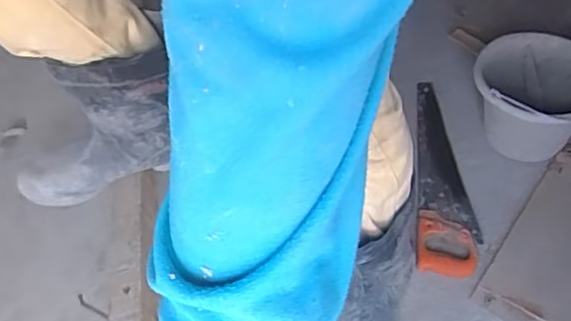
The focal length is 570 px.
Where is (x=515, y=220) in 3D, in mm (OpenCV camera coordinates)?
(418, 107, 983)

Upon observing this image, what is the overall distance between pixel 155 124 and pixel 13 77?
0.78 metres

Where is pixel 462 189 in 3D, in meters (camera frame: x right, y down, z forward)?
(0.329, 0.052, 1.025)

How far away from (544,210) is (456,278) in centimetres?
22.5

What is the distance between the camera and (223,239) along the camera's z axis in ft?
0.81

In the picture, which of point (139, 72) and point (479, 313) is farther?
point (479, 313)

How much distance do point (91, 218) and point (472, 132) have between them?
76.2 centimetres

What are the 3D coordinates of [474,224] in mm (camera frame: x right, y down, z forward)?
(338, 113, 978)

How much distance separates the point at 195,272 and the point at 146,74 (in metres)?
0.50

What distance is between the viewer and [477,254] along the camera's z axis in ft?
3.09

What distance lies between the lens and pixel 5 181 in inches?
49.66

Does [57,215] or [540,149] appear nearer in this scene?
[540,149]

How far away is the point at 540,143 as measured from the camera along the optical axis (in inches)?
39.95

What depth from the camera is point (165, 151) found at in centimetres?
84.3

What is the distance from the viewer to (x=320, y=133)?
22.7cm

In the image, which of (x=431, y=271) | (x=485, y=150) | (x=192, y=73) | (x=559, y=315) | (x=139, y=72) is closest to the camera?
(x=192, y=73)

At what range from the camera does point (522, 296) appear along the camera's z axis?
0.88 metres

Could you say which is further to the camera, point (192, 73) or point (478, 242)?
point (478, 242)

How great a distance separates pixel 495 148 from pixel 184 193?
940mm

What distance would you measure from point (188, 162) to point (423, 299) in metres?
0.77

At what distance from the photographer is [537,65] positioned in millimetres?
1045

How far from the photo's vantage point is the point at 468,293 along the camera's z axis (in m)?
0.90

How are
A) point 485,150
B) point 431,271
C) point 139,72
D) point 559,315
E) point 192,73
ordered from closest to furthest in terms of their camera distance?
1. point 192,73
2. point 139,72
3. point 559,315
4. point 431,271
5. point 485,150
